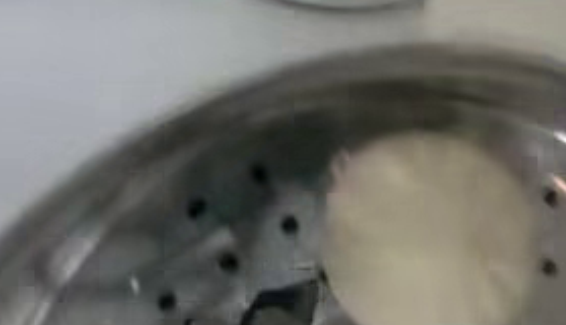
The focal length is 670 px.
1. What's the 3D distance the surface at (102, 267) to the tray at (183, 258) in centimetres?
2.7 centimeters
2. Please report the distance between the lens and the tray at (183, 258). Answer in centimetres.
25.4 centimeters
3. the camera and the surface at (114, 311) less than 12 centimeters apart?
no
4. Is the surface at (165, 51) more in the foreground than the surface at (187, 228)?
no
5. Is the surface at (447, 261) nearer the camera than the surface at (102, 267), or is it the reverse?
the surface at (447, 261)
